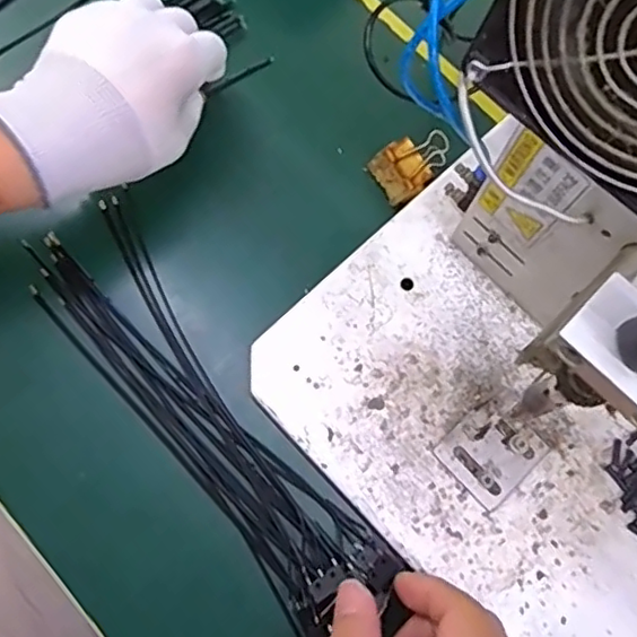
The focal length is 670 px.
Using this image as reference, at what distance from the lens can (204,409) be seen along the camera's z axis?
0.391m

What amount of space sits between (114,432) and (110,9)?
253mm

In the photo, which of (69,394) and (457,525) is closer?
(457,525)

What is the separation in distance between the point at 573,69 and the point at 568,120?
21mm

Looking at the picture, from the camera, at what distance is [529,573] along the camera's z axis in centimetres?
36.1

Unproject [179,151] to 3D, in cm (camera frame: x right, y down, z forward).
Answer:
(-8.3, -9.9, 39.6)

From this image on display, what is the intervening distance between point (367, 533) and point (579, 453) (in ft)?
0.415

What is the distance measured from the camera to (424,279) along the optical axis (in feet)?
1.323

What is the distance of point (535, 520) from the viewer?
1.207 feet

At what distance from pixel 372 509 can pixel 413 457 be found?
0.036 metres

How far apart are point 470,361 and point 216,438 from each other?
0.501 feet

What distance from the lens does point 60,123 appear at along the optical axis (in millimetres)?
341

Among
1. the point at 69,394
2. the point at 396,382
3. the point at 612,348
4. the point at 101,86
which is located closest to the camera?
the point at 612,348

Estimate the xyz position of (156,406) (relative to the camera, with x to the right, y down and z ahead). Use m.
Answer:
(-0.095, 0.051, 0.395)

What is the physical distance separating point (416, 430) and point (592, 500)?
10.2cm

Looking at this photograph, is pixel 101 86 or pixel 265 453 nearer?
pixel 101 86

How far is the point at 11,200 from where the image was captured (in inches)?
13.61

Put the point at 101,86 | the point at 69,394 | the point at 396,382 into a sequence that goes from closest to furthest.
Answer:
1. the point at 101,86
2. the point at 396,382
3. the point at 69,394

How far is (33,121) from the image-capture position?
339 mm

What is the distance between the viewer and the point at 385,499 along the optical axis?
36.8 cm

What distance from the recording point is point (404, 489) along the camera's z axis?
0.370 m

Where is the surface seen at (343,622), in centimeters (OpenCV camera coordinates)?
(1.1, 13.6, 30.8)

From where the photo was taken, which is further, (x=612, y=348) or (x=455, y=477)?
(x=455, y=477)
